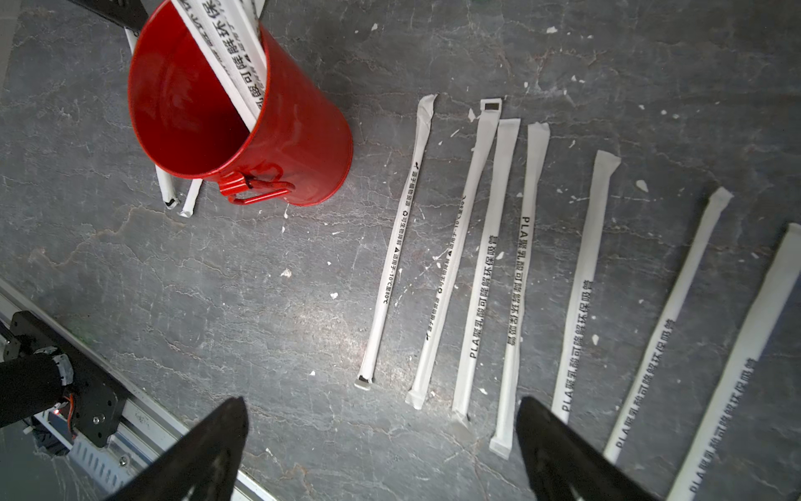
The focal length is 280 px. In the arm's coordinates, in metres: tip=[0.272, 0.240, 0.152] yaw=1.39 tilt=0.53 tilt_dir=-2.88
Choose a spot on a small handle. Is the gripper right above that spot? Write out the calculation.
Small handle: pixel (279, 186)
Where the gripper would land: (428, 320)
Gap right in the image ≈ -0.084 m
Gap up in the image ≈ 0.087 m
Image right, in the arm's axes = (cos(yaw), sin(yaw)) = (cos(1.39), sin(1.39)) = (0.180, 0.984)
Image up, in the arm's axes = (-sin(yaw), cos(yaw)) = (-0.984, 0.180)
Move = gap right · image right + gap up · image up = -0.084 · (0.180, 0.984) + 0.087 · (-0.984, 0.180) = (-0.101, -0.067) m
Goal = tip + move = (0.272, 0.240) + (-0.101, -0.067) = (0.171, 0.173) m
Distance to move = √((-0.101)² + (-0.067)²) = 0.121 m
Lined up (within 0.02 m)? 0.121 ≥ 0.02, so no
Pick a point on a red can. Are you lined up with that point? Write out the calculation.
Red can: pixel (288, 160)
Where the gripper would land: (428, 320)
Gap right in the image ≈ -0.079 m
Gap up in the image ≈ 0.103 m
Image right, in the arm's axes = (cos(yaw), sin(yaw)) = (cos(1.39), sin(1.39)) = (0.180, 0.984)
Image up, in the arm's axes = (-sin(yaw), cos(yaw)) = (-0.984, 0.180)
Move = gap right · image right + gap up · image up = -0.079 · (0.180, 0.984) + 0.103 · (-0.984, 0.180) = (-0.116, -0.059) m
Goal = tip + move = (0.272, 0.240) + (-0.116, -0.059) = (0.156, 0.181) m
Distance to move = √((-0.116)² + (-0.059)²) = 0.130 m
Lined up (within 0.02 m)? 0.130 ≥ 0.02, so no
